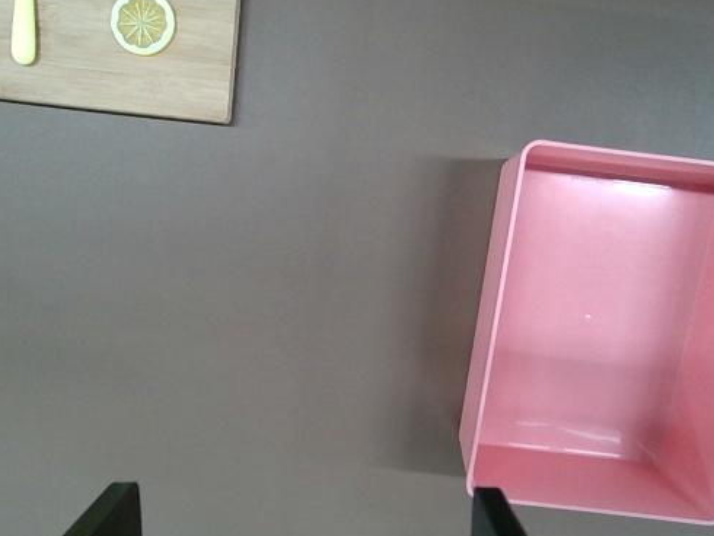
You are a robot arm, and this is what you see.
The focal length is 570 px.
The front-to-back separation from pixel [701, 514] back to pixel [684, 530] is 10.2 cm.
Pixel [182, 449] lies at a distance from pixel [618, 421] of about 47.7 cm.
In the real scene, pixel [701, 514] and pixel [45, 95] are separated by 74.9 cm, point to point.
